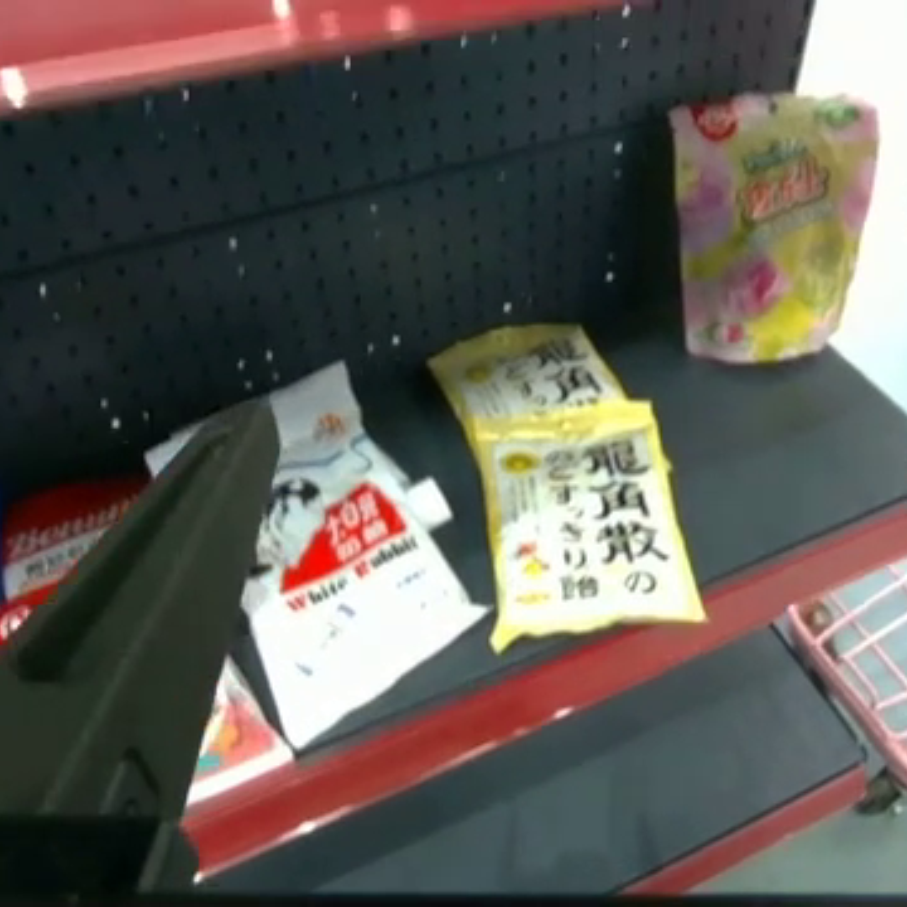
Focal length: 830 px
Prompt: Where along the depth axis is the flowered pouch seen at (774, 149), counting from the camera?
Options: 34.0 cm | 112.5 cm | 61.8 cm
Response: 61.8 cm

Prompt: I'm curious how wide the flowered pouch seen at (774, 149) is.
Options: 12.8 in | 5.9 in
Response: 5.9 in

